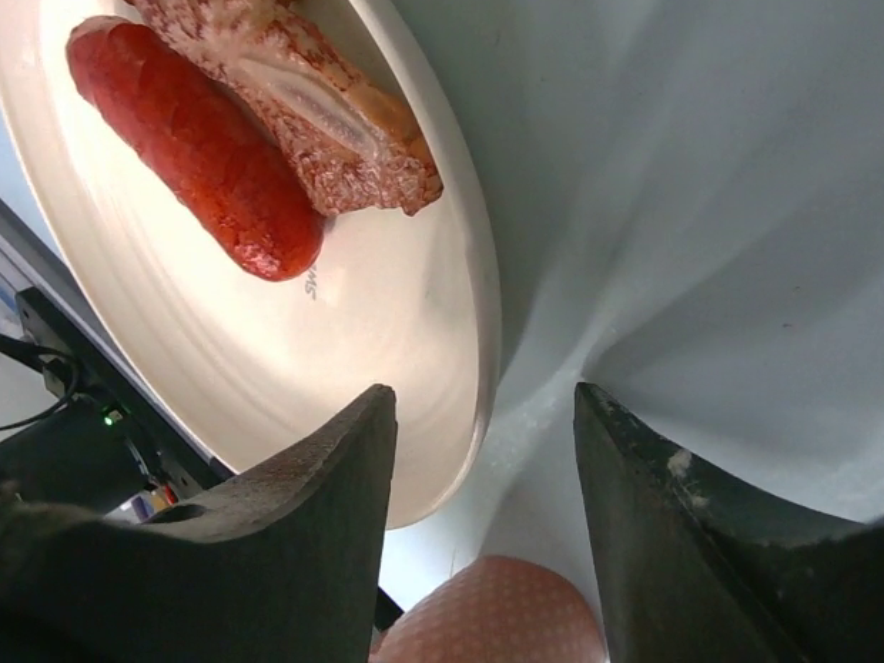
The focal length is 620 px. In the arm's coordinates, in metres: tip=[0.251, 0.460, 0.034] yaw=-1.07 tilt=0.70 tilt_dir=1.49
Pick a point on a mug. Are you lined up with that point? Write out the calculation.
Mug: pixel (491, 620)
Going straight down, the gripper lands at: (518, 365)
Error right in the image ≈ 0.008 m (measured in the arm's xy plane; from this camera angle, the point appears left of the landing spot)
Error up in the image ≈ -0.074 m
Image right, in the arm's axes = (cos(yaw), sin(yaw)) = (cos(-1.07), sin(-1.07)) = (0.480, -0.877)
Image up, in the arm's axes = (-sin(yaw), cos(yaw)) = (0.877, 0.480)
Move = error right × image right + error up × image up = 0.008 × (0.480, -0.877) + (-0.074) × (0.877, 0.480) = (-0.061, -0.043) m
Goal = tip + move = (0.251, 0.460) + (-0.061, -0.043) = (0.190, 0.417) m
Length of the move = √((-0.061)² + (-0.043)²) = 0.075 m
Lined up (within 0.02 m)? 0.075 ≥ 0.02, so no
